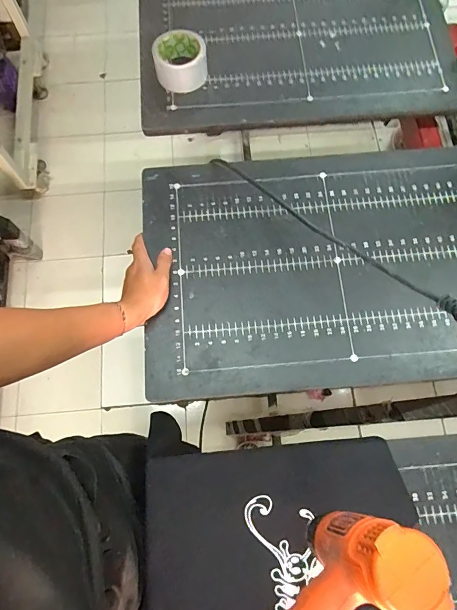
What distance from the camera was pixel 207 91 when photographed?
737mm

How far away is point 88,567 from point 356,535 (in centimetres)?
24.8

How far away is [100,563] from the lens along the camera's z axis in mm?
362

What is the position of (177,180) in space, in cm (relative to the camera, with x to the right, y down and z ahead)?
(-8.8, -21.2, 67.0)

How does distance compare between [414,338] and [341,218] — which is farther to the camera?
[341,218]

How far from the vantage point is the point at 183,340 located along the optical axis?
569mm

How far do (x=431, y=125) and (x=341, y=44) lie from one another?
0.787ft

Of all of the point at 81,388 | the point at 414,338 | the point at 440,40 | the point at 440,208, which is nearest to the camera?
the point at 414,338

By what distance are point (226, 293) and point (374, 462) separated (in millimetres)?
317

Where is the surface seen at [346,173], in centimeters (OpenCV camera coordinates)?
(20.3, -22.3, 66.5)

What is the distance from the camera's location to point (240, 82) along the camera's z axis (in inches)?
29.00

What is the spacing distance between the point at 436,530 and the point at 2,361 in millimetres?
567

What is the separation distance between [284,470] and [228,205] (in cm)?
42.6

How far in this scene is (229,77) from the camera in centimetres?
72.7

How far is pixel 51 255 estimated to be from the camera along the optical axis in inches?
65.37

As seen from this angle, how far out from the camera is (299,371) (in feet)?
1.81

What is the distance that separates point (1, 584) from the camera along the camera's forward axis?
255 millimetres

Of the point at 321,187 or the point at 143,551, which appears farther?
the point at 321,187

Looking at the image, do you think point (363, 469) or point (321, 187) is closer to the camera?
point (363, 469)

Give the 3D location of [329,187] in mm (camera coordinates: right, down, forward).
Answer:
(173, -198, 660)

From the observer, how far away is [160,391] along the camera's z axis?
1.756ft

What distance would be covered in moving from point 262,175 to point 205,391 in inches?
14.83

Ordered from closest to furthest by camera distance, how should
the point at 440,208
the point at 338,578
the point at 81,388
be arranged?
the point at 338,578 < the point at 440,208 < the point at 81,388
